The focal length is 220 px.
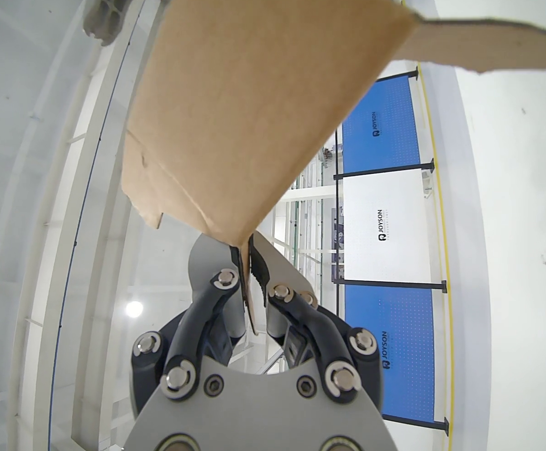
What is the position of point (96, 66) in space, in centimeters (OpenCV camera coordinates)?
(-418.8, -381.0, 475.2)

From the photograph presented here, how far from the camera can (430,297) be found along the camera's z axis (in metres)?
2.229

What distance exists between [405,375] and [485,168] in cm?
261.1

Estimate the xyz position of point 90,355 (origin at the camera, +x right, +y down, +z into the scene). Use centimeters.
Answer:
(-422.8, 299.1, 447.0)

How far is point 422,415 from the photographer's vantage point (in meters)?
1.998

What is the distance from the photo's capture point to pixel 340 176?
2.958 meters

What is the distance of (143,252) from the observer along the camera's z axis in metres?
5.259

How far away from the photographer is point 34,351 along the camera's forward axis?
11.253ft

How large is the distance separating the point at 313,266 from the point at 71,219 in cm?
776.3

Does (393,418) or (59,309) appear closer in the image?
(393,418)

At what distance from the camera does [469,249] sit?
170.0 cm

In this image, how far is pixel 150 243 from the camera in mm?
5423

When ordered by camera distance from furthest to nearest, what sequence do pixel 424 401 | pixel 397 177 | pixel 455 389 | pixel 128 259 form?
pixel 128 259 > pixel 397 177 > pixel 424 401 > pixel 455 389

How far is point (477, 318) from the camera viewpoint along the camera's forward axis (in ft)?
5.083

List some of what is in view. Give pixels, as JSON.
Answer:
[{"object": "broad panel", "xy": [249, 100]}]

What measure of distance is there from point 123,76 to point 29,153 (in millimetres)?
2828

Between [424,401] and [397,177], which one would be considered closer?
[424,401]

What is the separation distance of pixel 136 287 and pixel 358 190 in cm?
534.4
